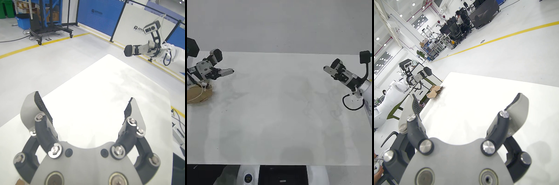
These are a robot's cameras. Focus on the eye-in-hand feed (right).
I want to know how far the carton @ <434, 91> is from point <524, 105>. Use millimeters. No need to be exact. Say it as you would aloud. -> Six hundred eighty-one millimetres
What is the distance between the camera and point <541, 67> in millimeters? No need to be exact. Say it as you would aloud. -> Nine hundred nineteen millimetres
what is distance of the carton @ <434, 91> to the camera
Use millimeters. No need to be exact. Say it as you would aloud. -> Six hundred eighty millimetres
